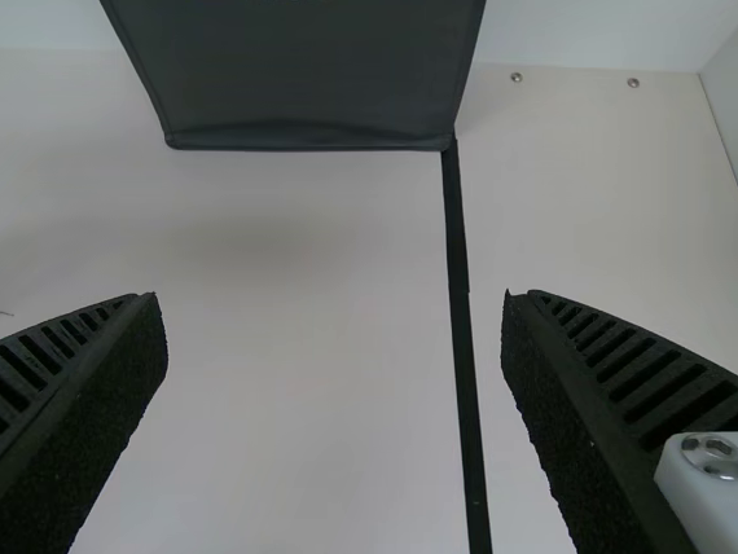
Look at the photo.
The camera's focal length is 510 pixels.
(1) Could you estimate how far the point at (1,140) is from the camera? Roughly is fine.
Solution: I'd say 0.52 m.
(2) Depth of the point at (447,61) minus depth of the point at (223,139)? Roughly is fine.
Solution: About -0.08 m.
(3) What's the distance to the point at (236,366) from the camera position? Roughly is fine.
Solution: The point at (236,366) sits about 0.43 m away.
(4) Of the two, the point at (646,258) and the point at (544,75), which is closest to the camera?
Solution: The point at (646,258), it seems.
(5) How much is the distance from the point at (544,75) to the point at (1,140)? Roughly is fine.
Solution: Straight line: 0.60 m.
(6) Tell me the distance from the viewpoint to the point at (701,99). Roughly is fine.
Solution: Somewhere near 0.59 m.
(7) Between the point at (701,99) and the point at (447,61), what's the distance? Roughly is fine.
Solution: Approximately 0.36 m.
